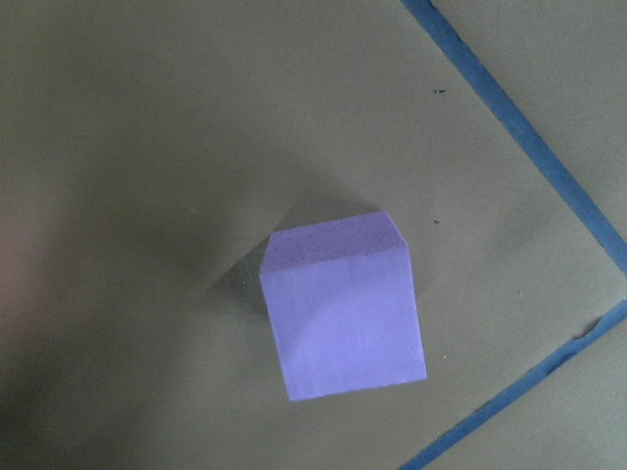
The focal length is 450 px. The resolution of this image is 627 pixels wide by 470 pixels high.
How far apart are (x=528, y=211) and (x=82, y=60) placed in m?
0.23

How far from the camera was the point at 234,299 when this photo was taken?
245 mm

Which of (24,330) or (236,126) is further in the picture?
(24,330)

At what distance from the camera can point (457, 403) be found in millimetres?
263

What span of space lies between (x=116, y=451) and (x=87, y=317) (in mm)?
88

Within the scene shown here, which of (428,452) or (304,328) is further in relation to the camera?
(428,452)

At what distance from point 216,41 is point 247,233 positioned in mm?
94

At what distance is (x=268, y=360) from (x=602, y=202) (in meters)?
0.20

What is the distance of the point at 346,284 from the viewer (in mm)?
179

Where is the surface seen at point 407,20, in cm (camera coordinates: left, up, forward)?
(-4.3, 9.9, 20.9)

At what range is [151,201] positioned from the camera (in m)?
0.23

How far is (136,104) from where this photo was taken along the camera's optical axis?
21.9 centimetres

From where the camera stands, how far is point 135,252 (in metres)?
0.24

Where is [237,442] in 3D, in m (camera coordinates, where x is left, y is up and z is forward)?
(0.046, -0.124, 0.269)

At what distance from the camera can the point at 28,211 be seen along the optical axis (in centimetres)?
23.2

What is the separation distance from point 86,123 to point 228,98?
0.07 meters

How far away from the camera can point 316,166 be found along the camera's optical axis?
8.92 inches

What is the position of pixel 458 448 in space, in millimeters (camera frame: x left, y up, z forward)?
(-86, -129, 271)

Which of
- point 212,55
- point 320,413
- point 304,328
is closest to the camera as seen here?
point 304,328

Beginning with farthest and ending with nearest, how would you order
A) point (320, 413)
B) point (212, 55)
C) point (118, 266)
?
point (320, 413) → point (118, 266) → point (212, 55)

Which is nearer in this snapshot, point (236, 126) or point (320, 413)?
point (236, 126)

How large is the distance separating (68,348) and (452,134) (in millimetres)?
236

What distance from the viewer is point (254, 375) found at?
0.845 ft
